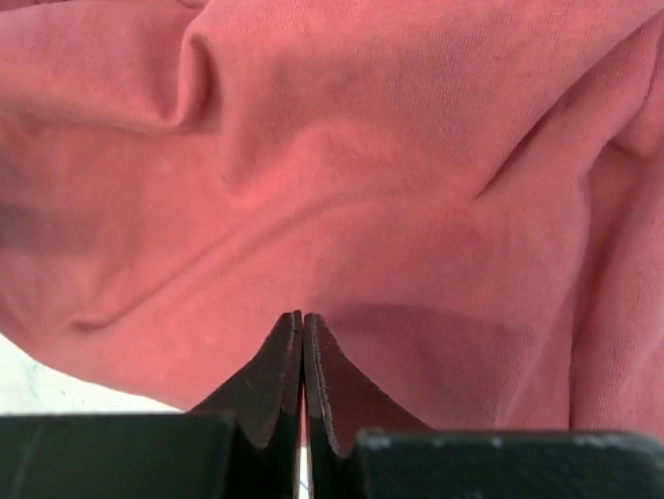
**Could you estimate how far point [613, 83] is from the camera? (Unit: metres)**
Approx. 0.137 metres

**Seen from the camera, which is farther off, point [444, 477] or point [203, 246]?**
Point [203, 246]

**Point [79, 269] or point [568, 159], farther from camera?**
Point [79, 269]

